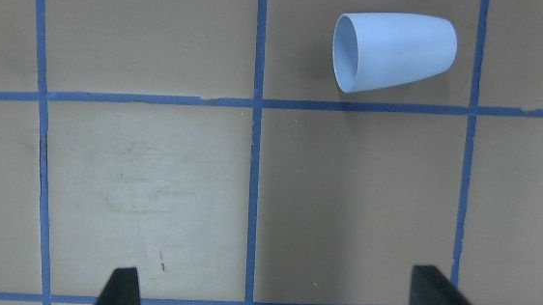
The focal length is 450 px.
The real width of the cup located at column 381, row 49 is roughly 2.7in.
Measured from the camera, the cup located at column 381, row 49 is 16.4in away.
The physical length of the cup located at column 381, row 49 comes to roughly 4.6in.
